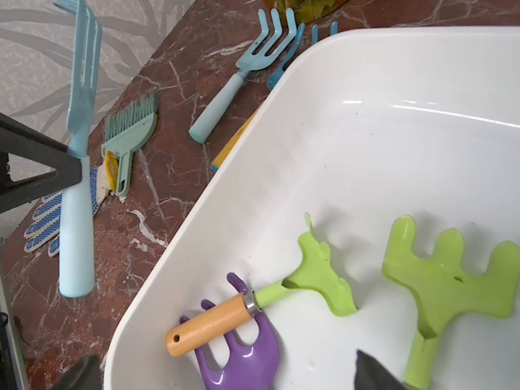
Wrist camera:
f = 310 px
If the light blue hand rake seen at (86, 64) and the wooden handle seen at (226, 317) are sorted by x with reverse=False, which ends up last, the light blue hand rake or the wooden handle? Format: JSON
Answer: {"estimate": "the wooden handle"}
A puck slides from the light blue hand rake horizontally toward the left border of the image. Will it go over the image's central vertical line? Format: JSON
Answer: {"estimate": "no"}
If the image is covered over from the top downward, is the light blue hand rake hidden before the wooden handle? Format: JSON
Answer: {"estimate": "yes"}
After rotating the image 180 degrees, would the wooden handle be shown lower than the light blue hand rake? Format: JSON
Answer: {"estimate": "no"}
